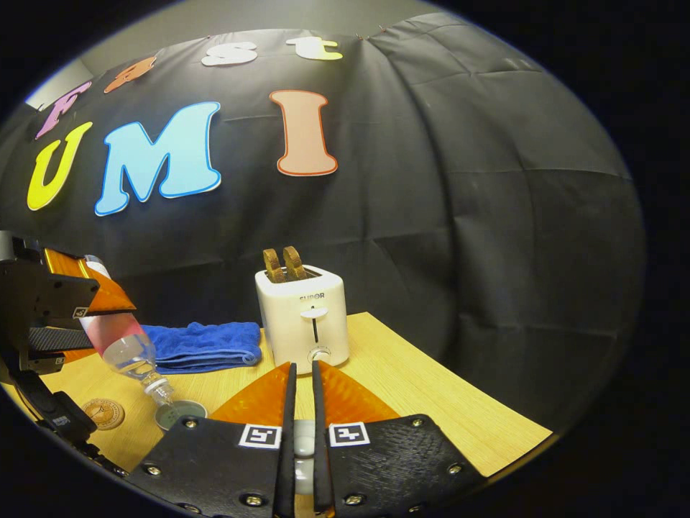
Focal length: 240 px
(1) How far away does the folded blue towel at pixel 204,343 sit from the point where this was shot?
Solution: 34.8 cm.
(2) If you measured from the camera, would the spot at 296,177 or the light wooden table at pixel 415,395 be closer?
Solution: The light wooden table at pixel 415,395.
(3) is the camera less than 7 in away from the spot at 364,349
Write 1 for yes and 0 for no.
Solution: 0
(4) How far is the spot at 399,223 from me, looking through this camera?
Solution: 57.9 cm.
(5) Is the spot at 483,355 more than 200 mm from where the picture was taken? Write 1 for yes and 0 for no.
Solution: 1
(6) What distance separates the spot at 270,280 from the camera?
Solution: 37.8 cm.
